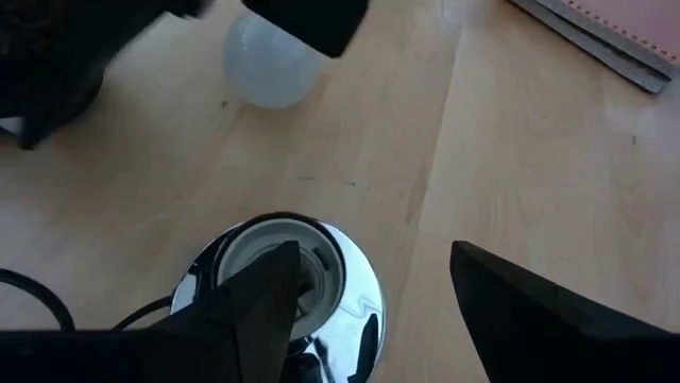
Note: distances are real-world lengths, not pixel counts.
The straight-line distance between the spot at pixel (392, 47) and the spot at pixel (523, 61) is 5 in.
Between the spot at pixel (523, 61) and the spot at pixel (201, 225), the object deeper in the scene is the spot at pixel (523, 61).
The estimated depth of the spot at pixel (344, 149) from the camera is 9 in.
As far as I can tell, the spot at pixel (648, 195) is 10 in from the camera.
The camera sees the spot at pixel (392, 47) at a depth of 11 in.
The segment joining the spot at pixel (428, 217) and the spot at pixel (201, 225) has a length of 5 in.
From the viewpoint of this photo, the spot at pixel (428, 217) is 8 in away.
